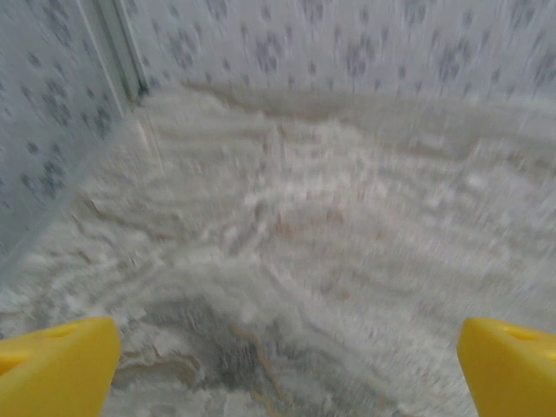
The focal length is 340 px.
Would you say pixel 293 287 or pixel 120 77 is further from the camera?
pixel 120 77

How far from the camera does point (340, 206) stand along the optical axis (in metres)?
0.297

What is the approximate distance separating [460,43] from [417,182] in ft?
0.704

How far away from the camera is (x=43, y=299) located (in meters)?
0.239

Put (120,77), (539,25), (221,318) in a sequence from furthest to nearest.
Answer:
(120,77), (539,25), (221,318)

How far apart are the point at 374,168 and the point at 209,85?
0.835 feet

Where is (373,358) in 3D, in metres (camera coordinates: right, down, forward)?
(0.056, 0.091, 0.208)

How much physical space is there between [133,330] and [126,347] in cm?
1.1

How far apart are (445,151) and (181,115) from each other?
0.298 meters

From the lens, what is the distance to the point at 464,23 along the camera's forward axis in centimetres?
39.0

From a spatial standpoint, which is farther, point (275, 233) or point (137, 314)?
point (275, 233)

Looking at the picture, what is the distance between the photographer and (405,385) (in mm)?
197

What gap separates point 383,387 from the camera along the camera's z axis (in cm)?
19.6

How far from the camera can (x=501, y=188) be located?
1.015 ft

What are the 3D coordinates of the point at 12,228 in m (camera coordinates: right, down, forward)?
(-0.263, 0.019, 0.329)

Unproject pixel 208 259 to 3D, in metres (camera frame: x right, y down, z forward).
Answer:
(-0.056, 0.038, 0.260)

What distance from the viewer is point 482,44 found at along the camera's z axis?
402 mm

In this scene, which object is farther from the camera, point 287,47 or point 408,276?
point 287,47

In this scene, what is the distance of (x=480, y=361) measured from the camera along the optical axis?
86mm

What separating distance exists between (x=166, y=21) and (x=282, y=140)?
0.232 meters

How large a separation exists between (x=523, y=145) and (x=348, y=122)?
0.603 ft

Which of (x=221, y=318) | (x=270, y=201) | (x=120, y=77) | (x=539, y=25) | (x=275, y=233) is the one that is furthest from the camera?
(x=120, y=77)

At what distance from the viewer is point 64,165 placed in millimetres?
391
